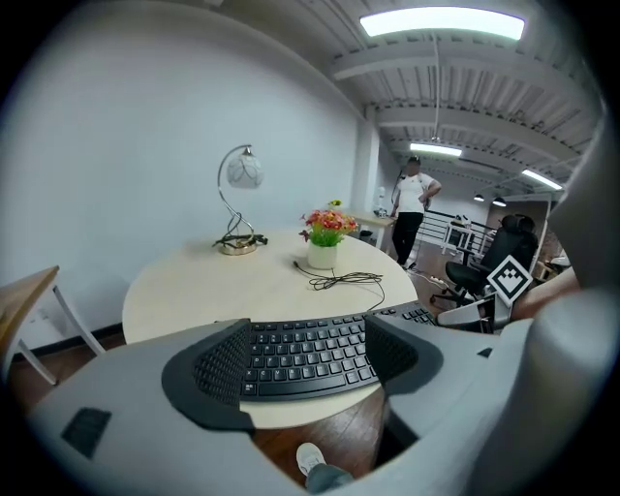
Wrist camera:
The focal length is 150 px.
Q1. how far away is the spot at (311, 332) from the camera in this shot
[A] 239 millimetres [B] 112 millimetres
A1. [A]

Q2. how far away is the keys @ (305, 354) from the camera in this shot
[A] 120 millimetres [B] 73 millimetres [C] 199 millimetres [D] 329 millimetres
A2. [C]

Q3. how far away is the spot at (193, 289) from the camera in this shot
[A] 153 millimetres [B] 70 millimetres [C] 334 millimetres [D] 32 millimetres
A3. [C]

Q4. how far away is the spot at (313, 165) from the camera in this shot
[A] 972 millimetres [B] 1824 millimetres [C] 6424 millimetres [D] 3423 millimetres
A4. [B]

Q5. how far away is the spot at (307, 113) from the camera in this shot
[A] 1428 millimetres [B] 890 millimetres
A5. [A]

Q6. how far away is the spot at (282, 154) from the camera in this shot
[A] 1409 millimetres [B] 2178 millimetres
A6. [A]

